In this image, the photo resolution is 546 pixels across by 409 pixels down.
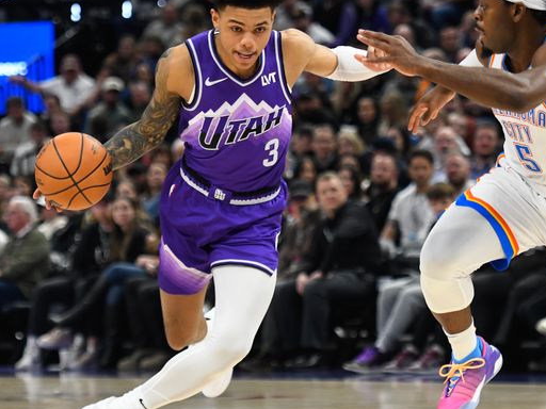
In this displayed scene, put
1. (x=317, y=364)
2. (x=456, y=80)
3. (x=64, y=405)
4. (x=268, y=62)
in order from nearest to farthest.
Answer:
(x=456, y=80) < (x=268, y=62) < (x=64, y=405) < (x=317, y=364)

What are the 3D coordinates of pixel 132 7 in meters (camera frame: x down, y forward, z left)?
(-2.48, 18.27, 1.77)

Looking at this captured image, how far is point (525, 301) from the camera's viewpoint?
978 centimetres

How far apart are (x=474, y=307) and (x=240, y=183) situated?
16.0 ft

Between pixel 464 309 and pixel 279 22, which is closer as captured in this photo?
pixel 464 309

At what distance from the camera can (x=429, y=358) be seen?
10373mm

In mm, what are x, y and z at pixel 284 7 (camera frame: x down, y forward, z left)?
(-2122, 15590, -121)

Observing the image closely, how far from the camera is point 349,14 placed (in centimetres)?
1524

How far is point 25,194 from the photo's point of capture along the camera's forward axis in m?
14.0

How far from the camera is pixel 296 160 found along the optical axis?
12571 mm

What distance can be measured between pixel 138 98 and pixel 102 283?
12.1 feet

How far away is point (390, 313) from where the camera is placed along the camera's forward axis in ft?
34.7

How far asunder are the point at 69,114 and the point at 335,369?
607cm

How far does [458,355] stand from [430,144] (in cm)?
654

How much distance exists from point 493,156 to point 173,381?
6564mm

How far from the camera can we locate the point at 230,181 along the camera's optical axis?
5366 mm

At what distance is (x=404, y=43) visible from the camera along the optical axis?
466cm

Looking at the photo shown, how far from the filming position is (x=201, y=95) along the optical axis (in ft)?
17.2

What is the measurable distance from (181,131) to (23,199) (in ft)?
24.7

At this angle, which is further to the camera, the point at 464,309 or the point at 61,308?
the point at 61,308

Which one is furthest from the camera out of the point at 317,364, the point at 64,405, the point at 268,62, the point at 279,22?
the point at 279,22

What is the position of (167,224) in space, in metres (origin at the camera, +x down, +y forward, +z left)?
(0.08, 5.54, 0.40)

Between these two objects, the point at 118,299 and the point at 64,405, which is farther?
the point at 118,299
